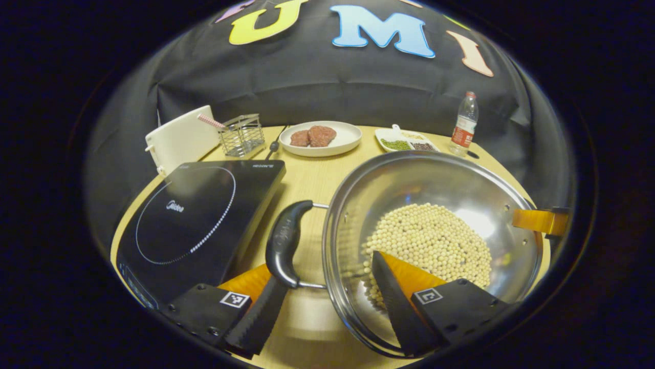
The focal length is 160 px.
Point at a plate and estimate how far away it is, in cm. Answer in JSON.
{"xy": [337, 146], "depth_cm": 33.9}
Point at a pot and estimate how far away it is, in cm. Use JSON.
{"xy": [403, 178], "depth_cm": 21.8}
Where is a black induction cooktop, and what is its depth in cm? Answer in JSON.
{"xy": [194, 222], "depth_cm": 14.9}
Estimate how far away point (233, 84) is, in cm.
45.0
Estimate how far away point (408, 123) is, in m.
0.52
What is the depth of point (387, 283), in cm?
9.2
